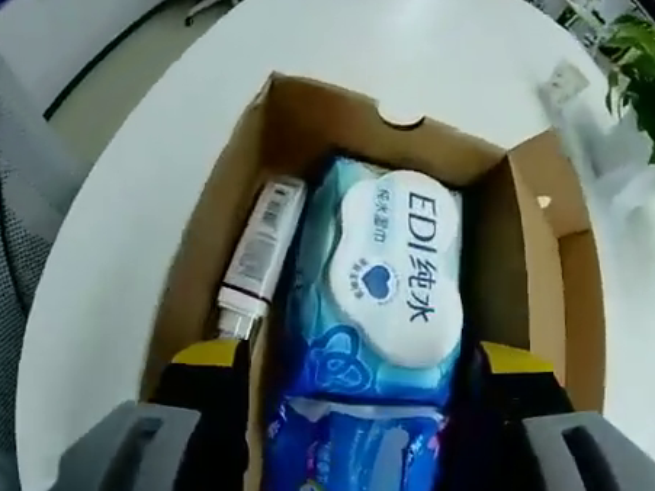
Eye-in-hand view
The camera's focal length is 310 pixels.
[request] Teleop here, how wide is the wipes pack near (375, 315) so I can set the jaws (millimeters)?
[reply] 85 mm
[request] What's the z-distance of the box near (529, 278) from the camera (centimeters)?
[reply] 13.8 cm
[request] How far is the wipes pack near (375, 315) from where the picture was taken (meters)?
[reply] 0.131 m
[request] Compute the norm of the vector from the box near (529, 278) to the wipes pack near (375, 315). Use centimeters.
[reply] 8.1 cm
